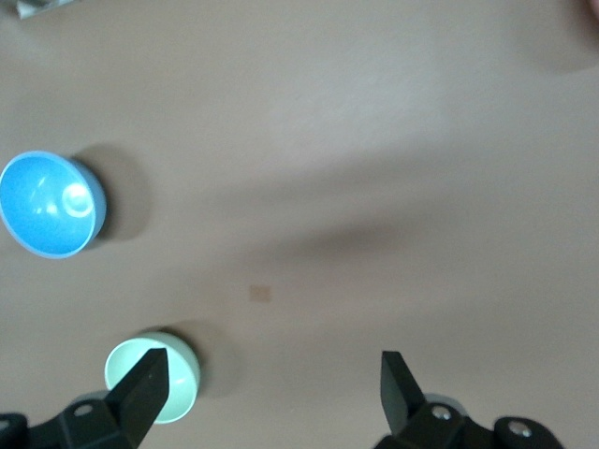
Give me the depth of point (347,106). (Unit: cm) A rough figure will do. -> roughly 43 cm
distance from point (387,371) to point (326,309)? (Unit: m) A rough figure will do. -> roughly 0.36 m
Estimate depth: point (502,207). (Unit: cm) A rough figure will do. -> roughly 43 cm
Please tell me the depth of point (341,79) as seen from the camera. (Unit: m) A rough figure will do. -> roughly 0.42 m
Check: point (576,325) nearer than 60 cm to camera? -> yes
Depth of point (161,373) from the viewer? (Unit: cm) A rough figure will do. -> roughly 14 cm
